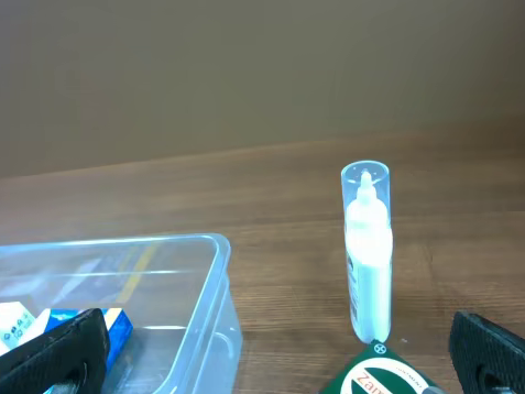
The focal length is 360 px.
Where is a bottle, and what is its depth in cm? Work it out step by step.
Position in the image: (365, 174)
Edges: (347, 252), (392, 250)
Size in the image = √((392 − 347)² + (252 − 250)²) = 45 px
Real size ≈ 2.8 cm
Distance from the camera = focal length × real size ÷ size in the image = 360 × 2.8 ÷ 45 = 22.4 cm
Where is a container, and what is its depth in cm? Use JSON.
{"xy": [153, 275], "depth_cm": 29.6}
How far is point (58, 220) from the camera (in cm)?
52.5
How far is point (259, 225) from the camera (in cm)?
43.2
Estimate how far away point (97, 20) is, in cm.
52.8
